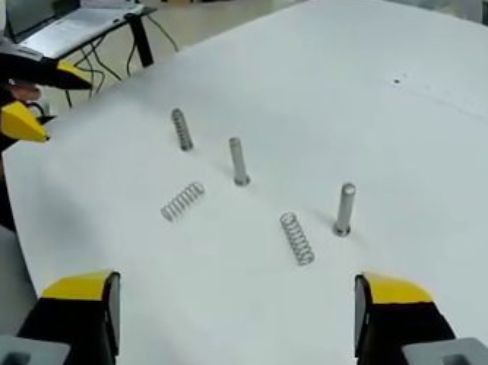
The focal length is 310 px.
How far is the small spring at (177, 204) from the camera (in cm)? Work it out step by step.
Real span ≈ 5.5 cm
Edge pixels: (164, 217), (200, 185)
Span in pixels = √((200 − 164)² + (217 − 185)²) = 48 px
Depth = focal length × real span ÷ span in pixels = 310 × 5.5 ÷ 48 = 35.5 cm
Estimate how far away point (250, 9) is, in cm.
398.5
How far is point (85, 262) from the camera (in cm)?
28.1
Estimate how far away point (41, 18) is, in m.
4.693
